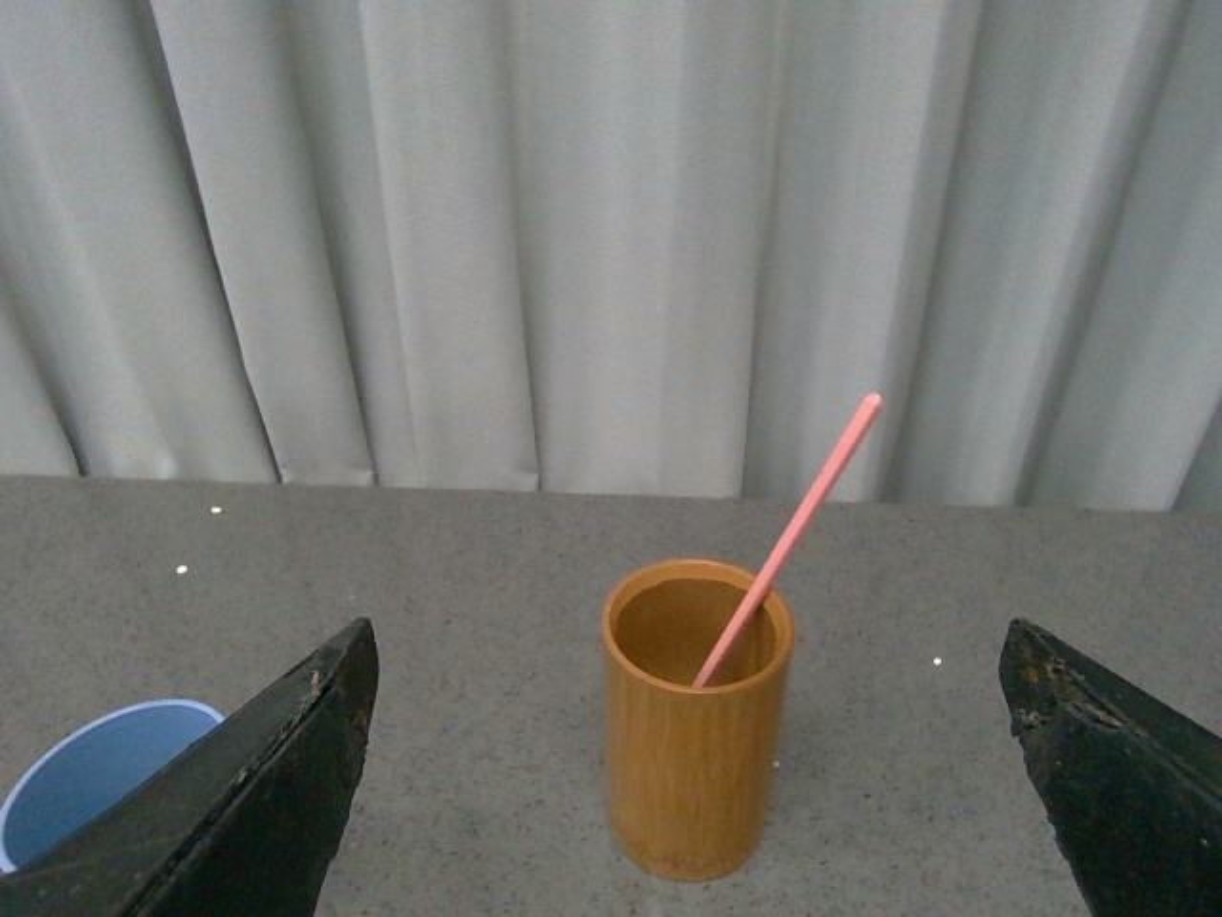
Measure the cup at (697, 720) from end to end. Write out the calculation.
Real size ≈ 14.7 cm
Edges: (697, 560), (697, 879)
Apparent size = 879 - 560 = 319 px
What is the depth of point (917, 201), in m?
0.51
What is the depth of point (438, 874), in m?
0.36
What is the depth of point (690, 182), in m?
0.50
